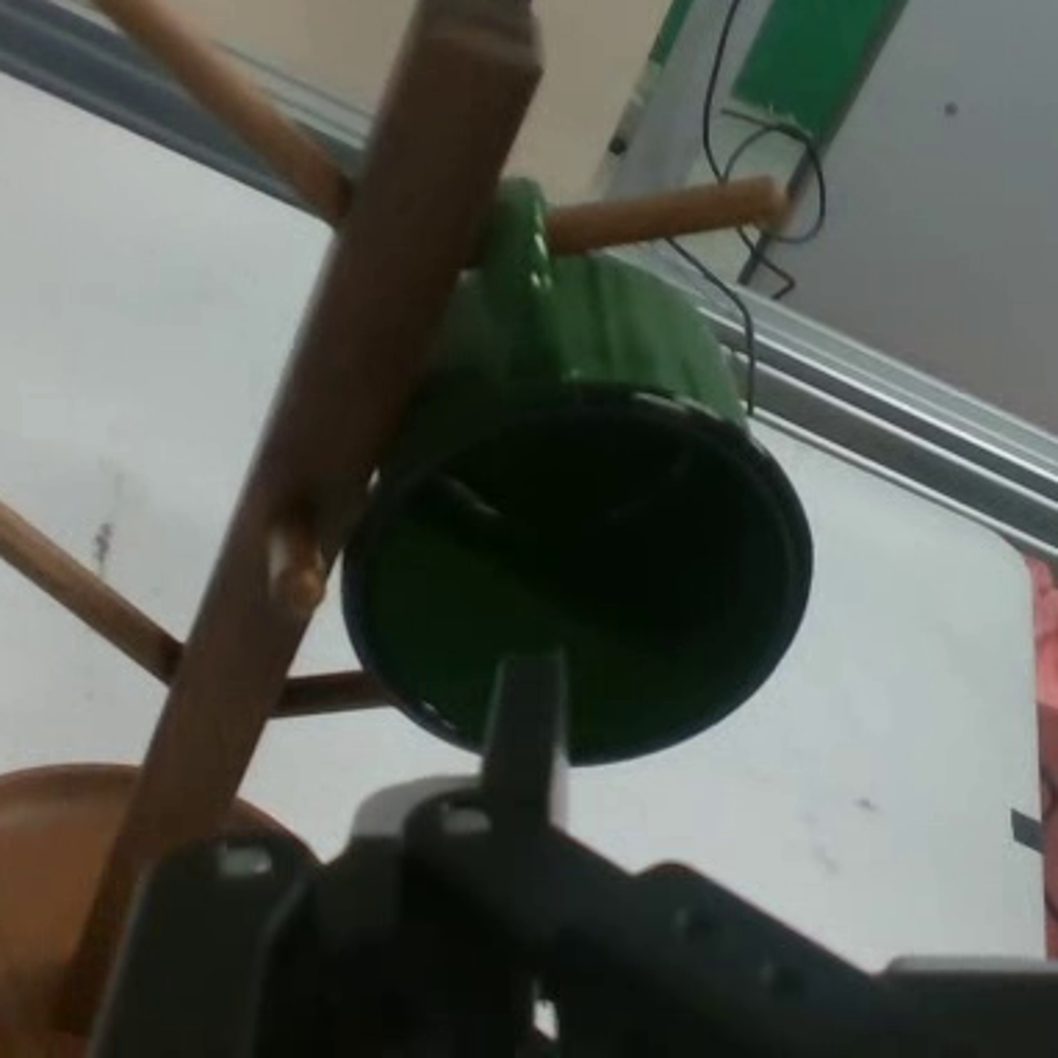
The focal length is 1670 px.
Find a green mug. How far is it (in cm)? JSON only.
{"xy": [577, 497], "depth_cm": 39.3}
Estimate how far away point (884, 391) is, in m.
1.031
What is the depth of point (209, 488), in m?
0.649
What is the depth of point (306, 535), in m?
0.331
